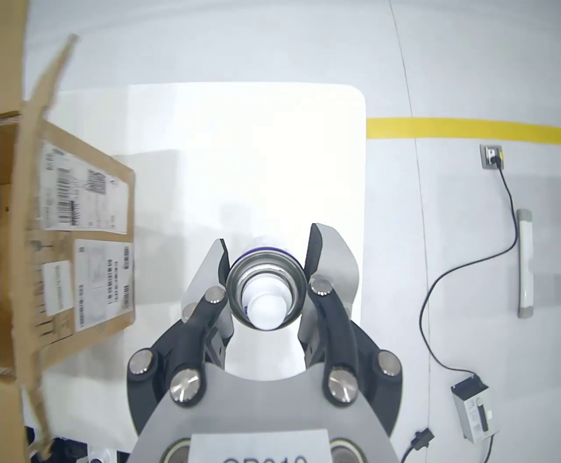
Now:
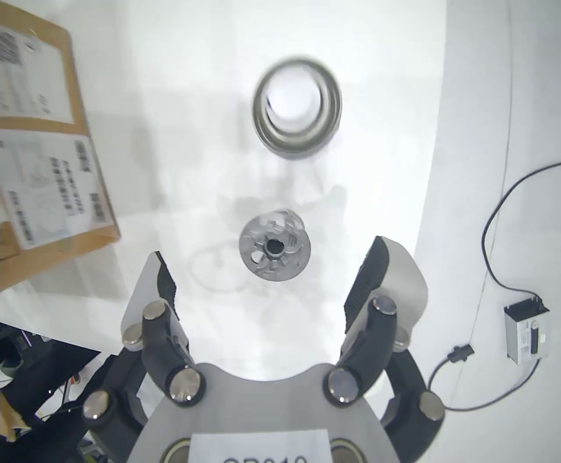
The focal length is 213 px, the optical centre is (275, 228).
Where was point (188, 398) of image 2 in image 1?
on the gripper
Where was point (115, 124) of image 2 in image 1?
[156, 237]
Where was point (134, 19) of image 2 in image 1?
[187, 177]
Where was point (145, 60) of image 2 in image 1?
[190, 202]
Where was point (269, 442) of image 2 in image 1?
on the gripper
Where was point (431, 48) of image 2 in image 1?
[355, 219]
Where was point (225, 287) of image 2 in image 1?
hidden
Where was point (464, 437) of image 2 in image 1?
out of view
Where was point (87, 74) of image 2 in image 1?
[142, 201]
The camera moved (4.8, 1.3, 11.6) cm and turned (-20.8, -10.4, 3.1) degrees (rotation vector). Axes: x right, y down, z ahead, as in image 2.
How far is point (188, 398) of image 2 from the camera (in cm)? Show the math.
Same point in image 1: it moves with the camera, so can't triangulate
Depth by eye ~ 5.2 cm
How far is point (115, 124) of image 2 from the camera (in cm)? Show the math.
Same point in image 1: (156, 237)
Lens distortion: too large to triangulate
Depth by eye ~ 21.8 cm
